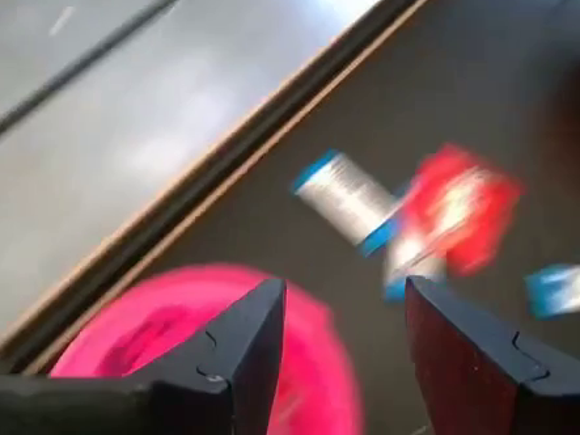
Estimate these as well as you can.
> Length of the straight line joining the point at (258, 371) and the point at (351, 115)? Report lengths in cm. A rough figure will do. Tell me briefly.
Estimated: 35 cm.
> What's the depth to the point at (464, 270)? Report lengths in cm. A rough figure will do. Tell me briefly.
Depth: 33 cm.
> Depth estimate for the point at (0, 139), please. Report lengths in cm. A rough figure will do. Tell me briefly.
Depth: 150 cm.
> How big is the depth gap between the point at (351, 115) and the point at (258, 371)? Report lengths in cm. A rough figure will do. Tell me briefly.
I'd say 32 cm.
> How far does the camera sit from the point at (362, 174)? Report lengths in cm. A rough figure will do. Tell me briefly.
37 cm.
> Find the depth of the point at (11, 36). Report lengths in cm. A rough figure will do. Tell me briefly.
173 cm.
